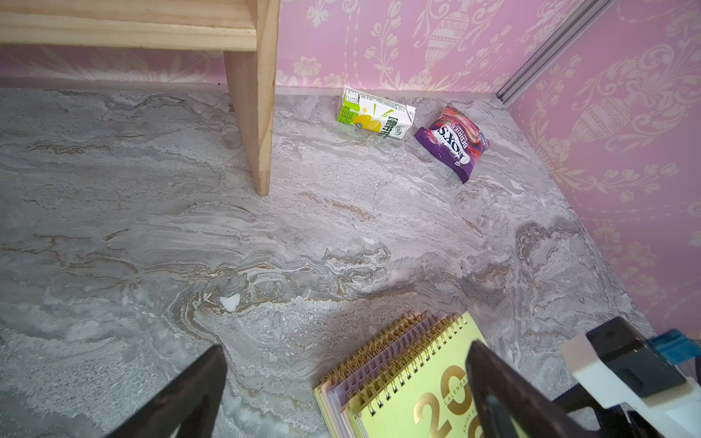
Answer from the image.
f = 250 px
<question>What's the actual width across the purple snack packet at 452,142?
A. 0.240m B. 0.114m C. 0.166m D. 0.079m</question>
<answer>B.</answer>
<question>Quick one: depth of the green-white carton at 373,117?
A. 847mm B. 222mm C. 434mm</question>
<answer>C.</answer>
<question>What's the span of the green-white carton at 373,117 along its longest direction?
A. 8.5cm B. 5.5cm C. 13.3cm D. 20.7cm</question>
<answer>C.</answer>
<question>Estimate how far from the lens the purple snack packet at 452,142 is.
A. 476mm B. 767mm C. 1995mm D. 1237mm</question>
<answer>A.</answer>
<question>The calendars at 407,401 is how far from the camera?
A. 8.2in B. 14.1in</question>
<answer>A.</answer>
